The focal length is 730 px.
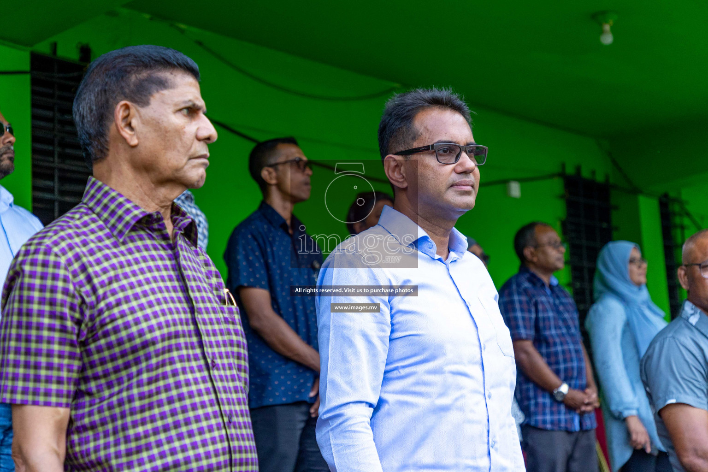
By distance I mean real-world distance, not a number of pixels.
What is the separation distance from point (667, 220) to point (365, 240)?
20.4ft

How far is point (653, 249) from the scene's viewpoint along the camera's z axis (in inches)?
270

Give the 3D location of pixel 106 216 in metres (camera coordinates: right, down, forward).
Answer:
(-0.49, -0.04, 1.44)

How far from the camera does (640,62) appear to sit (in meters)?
5.07

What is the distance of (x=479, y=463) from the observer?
1.63 meters

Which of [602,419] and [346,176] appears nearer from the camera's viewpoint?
[346,176]

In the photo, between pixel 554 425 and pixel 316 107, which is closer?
pixel 554 425

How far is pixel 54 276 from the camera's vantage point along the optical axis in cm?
128

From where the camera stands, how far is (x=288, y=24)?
173 inches

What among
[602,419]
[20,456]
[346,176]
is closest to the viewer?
[20,456]

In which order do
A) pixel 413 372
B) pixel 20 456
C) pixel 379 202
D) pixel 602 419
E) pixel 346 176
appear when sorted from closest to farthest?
pixel 20 456 → pixel 413 372 → pixel 346 176 → pixel 379 202 → pixel 602 419

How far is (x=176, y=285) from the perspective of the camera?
57.0 inches

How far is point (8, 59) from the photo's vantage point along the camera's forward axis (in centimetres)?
336

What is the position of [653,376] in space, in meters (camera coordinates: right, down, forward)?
(1.12, 0.52, 2.71)

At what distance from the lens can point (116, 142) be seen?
58.9 inches

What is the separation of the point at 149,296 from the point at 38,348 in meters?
0.21

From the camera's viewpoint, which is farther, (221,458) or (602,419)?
(602,419)

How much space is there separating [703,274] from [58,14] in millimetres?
2838

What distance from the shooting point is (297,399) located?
115 inches

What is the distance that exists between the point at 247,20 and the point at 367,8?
725 millimetres

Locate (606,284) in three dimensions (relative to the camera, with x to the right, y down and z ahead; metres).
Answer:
(1.65, 0.31, 4.75)

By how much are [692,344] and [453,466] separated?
1.49 meters

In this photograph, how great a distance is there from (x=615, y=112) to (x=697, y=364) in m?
3.94
